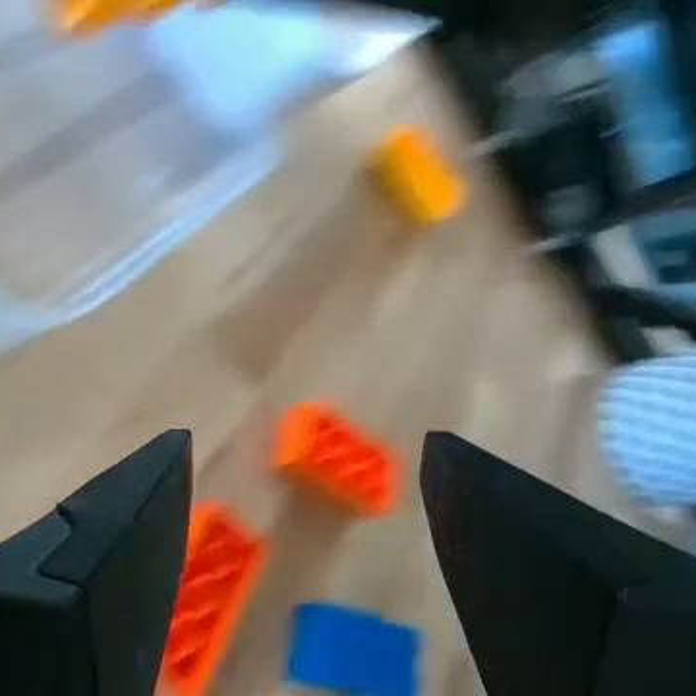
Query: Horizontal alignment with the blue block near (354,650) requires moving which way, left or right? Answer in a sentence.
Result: The lateral correction needed for the blue block near (354,650) is to the right.
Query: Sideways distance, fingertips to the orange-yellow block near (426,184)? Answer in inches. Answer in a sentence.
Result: Measured left/right from the fingertips, the orange-yellow block near (426,184) sits 3.9 in to the right.
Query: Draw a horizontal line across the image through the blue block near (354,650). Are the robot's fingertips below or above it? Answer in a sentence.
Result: In the image, the robot's fingertips are above the blue block near (354,650).
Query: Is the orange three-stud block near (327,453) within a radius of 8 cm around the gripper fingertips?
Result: no
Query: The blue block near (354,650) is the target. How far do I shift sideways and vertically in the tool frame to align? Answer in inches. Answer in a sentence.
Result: To center the blue block near (354,650) on the tool axis, the gripper moves 1.2 in to the right and 6.2 in down.
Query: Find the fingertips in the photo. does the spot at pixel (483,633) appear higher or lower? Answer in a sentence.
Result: The spot at pixel (483,633) is lower in the photo.
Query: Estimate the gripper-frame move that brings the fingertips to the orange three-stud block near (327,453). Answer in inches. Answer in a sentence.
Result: Using the gripper's own axes, the move from the fingertips to the orange three-stud block near (327,453) is 0.8 in to the right, 3.4 in down and 6.4 in forward.
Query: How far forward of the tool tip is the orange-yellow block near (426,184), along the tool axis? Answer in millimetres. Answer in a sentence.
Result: The approach-axis offset between the TCP and the orange-yellow block near (426,184) is 342 mm.
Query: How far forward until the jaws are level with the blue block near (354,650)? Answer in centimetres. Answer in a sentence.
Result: Measured along the approach axis, the fingertips are short of the blue block near (354,650) by 11.3 cm.
